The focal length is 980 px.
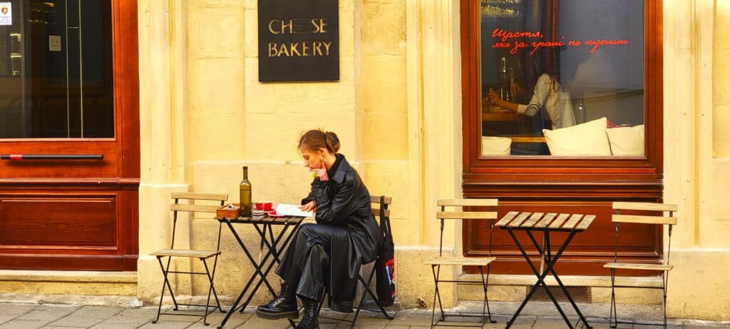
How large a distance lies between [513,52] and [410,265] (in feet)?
6.24

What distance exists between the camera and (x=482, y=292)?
7.83 metres

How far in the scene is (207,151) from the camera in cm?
788

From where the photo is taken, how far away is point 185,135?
7.89 metres

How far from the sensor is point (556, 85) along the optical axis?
7.88 m

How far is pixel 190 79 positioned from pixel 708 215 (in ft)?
13.5

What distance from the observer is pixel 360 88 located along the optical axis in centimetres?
770

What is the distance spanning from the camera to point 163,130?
309 inches

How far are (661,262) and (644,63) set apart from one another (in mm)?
1549

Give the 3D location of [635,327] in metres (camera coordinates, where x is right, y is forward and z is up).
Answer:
(1.92, 6.97, -1.16)

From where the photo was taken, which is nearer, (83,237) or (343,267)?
(343,267)

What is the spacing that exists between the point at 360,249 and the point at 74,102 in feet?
10.2

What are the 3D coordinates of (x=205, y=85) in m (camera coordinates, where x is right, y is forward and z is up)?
(-1.28, 7.86, 0.63)

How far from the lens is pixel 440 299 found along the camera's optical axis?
7.43 metres

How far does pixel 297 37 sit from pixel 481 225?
82.8 inches

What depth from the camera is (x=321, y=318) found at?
24.1ft

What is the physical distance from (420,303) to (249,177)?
1.67 m

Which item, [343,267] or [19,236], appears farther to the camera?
[19,236]

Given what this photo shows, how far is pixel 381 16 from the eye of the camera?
302 inches

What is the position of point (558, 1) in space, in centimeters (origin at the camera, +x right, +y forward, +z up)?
(154, 780, 130)
